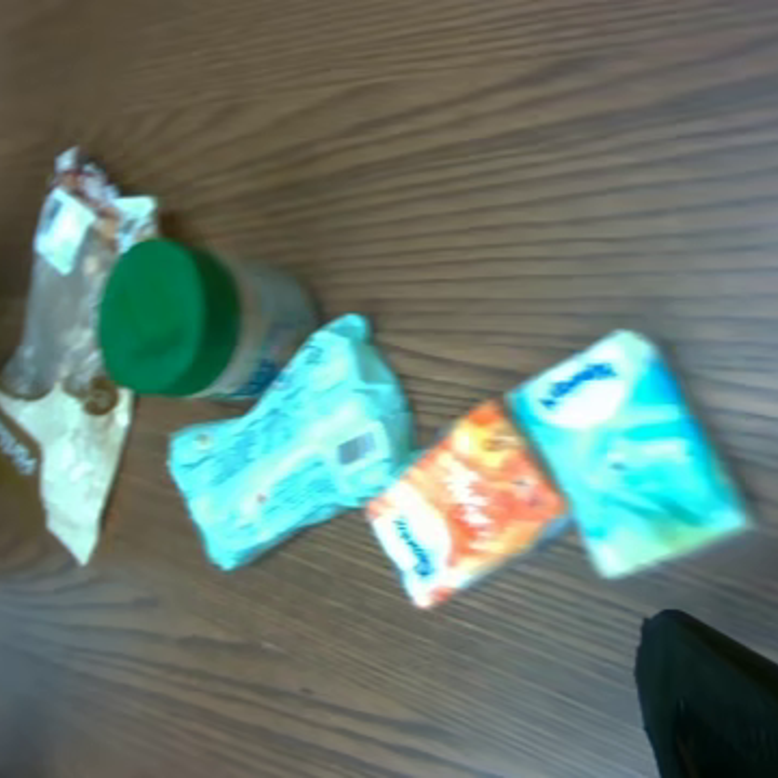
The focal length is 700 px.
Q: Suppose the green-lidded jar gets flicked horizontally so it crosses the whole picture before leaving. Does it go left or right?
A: right
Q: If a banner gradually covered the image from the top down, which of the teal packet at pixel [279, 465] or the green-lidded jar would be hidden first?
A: the green-lidded jar
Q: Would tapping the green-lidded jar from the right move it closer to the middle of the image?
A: no
